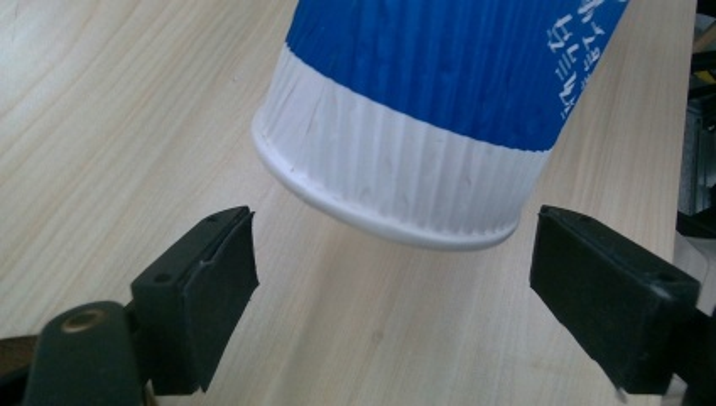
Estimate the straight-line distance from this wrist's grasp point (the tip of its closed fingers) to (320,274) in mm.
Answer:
82

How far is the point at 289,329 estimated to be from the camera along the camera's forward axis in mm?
175

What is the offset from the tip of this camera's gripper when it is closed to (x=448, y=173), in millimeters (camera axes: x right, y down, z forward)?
(9, -14, -39)

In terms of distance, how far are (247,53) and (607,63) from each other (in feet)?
0.81

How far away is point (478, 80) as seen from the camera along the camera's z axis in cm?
6.6

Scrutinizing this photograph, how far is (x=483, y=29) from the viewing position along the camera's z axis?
6.2 cm

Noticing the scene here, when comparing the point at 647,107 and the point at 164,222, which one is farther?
the point at 647,107

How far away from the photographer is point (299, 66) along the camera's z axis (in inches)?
2.88

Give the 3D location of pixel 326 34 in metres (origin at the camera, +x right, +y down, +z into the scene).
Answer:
(-0.006, -0.031, 0.068)

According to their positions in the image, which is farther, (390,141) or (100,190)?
(100,190)

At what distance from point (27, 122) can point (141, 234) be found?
86mm

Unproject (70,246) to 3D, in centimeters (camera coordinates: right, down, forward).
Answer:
(-13.7, 2.0, 17.2)

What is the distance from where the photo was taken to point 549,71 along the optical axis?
0.07m

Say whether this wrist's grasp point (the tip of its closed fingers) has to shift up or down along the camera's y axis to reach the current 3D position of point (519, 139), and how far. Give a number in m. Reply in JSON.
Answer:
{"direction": "up", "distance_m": 0.020}

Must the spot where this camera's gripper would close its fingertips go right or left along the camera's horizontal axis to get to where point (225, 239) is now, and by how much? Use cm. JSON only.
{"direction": "left", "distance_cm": 3.9}

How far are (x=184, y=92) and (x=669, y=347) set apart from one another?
225mm

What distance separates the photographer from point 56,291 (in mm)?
166

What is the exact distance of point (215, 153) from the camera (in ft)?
0.65

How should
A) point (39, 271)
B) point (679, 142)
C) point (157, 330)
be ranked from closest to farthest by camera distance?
point (157, 330) → point (39, 271) → point (679, 142)

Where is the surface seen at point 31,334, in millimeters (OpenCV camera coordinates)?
(-143, 57, 160)

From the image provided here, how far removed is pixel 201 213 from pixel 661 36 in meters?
0.35

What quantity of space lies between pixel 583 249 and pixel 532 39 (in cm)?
4.2

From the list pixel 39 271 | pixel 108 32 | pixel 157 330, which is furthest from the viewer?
pixel 108 32

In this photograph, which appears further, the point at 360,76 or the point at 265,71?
the point at 265,71

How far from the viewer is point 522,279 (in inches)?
7.82

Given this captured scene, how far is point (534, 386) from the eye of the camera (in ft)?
0.60
